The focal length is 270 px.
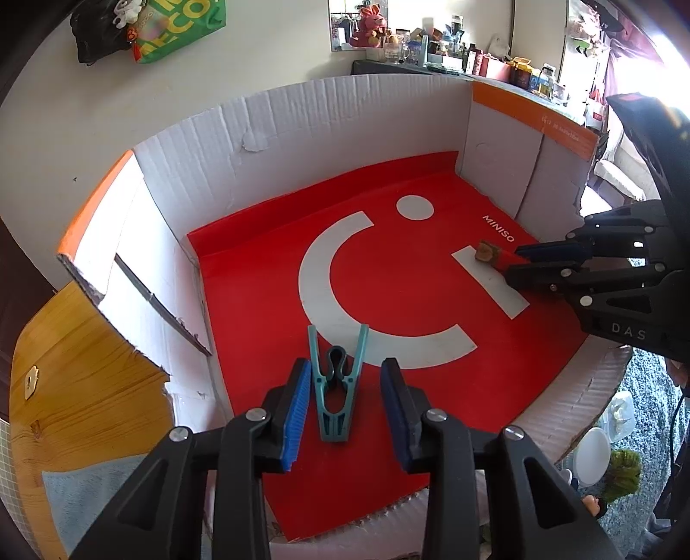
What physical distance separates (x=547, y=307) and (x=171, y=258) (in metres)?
0.244

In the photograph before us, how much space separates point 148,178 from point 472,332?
0.714ft

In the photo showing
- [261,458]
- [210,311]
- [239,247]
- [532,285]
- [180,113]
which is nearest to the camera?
[261,458]

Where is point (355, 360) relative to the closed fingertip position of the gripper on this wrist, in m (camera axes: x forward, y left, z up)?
(0.000, -0.005, 0.004)

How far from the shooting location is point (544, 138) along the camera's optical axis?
0.119 metres

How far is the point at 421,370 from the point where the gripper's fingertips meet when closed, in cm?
4.0

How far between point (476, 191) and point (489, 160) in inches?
1.53

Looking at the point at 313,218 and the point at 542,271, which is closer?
the point at 542,271

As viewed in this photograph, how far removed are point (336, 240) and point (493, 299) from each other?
115 mm

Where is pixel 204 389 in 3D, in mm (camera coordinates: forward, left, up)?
(119, 73, -47)

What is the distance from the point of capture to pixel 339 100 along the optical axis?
15.4 cm

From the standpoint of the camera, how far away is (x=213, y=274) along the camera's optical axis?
177 millimetres

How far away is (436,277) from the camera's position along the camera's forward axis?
6.47 inches

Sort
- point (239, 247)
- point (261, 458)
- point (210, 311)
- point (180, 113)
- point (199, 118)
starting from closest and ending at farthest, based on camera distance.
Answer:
point (261, 458) < point (199, 118) < point (210, 311) < point (239, 247) < point (180, 113)

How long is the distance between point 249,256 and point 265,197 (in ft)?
0.150

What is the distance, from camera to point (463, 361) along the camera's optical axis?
0.434 feet

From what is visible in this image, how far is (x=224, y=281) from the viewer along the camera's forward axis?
0.569 ft

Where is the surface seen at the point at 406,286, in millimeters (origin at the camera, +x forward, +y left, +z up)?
(162, -37, 8)

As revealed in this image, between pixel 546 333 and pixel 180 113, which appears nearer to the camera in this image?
pixel 546 333

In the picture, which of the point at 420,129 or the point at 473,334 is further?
the point at 420,129

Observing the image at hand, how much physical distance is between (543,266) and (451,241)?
7.1 cm

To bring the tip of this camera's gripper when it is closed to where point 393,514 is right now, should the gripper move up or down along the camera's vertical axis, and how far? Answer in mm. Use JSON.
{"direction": "down", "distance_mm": 64}

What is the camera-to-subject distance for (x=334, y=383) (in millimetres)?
128

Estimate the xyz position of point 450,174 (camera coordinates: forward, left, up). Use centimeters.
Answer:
(22.8, -10.3, 12.3)

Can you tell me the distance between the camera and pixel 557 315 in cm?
13.7

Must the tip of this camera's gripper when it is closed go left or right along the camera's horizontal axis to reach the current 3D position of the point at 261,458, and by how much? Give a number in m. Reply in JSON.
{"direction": "left", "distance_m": 0.024}

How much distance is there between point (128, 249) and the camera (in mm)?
83
